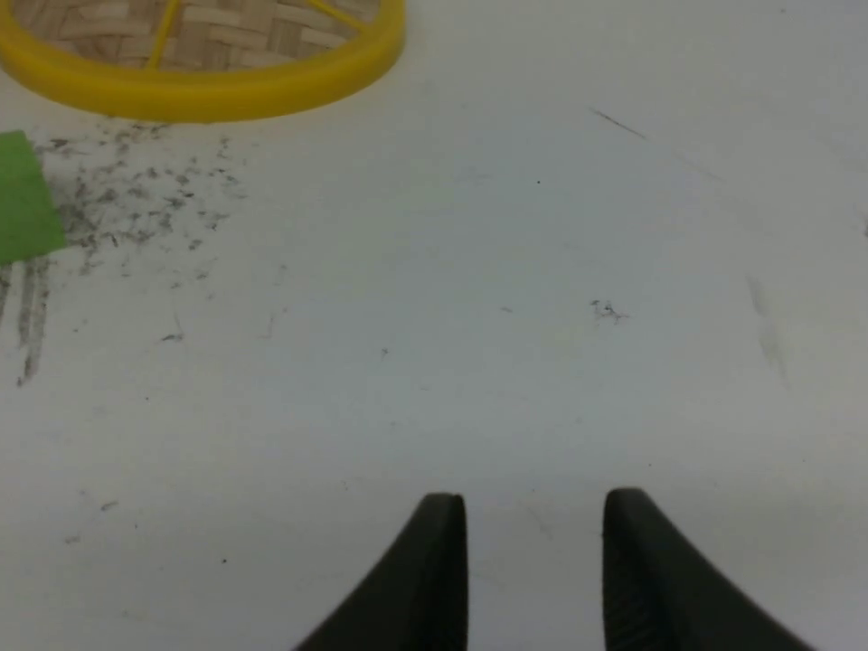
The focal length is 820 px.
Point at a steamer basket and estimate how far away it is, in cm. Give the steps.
Location: (146, 60)
Endpoints: (0, 61), (394, 61)
Apparent span = 394 - 0 = 394 px
Real span ~ 18.9 cm
Depth = focal length * real span / apparent span = 820 * 18.9 / 394 = 39.3 cm
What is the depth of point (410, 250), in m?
0.333
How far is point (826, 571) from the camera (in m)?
0.242
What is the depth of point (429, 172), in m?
0.375
